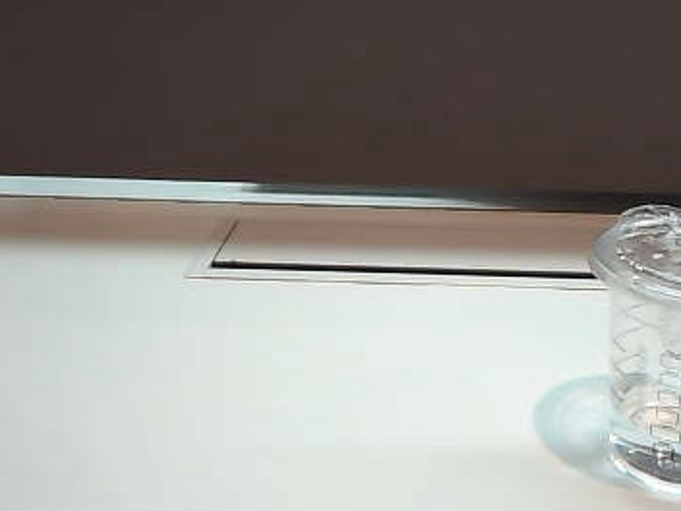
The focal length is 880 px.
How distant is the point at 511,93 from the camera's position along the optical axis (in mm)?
681

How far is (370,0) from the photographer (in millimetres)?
662

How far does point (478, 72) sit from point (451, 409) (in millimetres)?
313

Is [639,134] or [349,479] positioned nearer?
[349,479]

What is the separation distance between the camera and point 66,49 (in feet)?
2.322

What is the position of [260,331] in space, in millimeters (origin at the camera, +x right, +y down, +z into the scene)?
(-49, 47, 548)

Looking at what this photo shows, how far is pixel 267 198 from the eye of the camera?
30.67 inches

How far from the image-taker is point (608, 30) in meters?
0.651

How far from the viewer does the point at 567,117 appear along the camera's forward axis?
685 millimetres

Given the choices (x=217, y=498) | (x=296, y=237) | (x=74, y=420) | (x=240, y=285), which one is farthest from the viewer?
(x=296, y=237)

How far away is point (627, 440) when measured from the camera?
1.311 ft

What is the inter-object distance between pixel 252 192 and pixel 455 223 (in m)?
0.183

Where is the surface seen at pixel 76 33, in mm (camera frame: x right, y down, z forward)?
(-201, -170, 701)

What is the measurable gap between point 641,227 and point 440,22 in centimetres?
32.3

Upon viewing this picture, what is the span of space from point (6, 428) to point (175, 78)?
341 mm

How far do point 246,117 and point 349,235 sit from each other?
126 mm

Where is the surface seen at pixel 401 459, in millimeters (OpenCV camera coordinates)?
(30, 99, 423)

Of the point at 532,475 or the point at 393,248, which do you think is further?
the point at 393,248

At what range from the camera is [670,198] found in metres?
0.711

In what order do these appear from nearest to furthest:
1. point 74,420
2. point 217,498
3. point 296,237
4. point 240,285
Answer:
1. point 217,498
2. point 74,420
3. point 240,285
4. point 296,237

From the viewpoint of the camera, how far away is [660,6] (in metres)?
0.639

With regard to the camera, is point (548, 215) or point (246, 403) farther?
point (548, 215)

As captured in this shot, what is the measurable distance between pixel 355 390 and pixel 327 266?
175 mm
